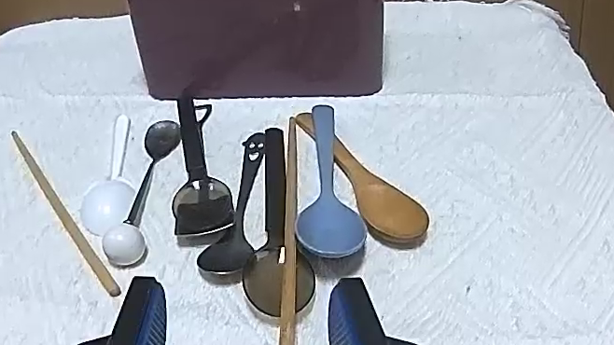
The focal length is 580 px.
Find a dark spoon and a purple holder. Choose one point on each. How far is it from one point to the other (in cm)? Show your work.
Dark spoon: at (229, 252), depth ≈ 28.4 cm
Purple holder: at (255, 16), depth ≈ 38.9 cm
Offset across the image ≈ 14.3 cm
Depth offset = 38.9 − 28.4 = 10.5 cm
Distance = √(offset across the image² + depth offset²) = √(14.3² + 10.5²) = 17.7 cm
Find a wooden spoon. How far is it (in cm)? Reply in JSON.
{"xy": [389, 210], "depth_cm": 28.8}
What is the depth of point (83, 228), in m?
0.318
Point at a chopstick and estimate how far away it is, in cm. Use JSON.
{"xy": [104, 277], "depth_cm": 27.9}
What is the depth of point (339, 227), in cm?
27.6
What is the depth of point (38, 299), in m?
0.271
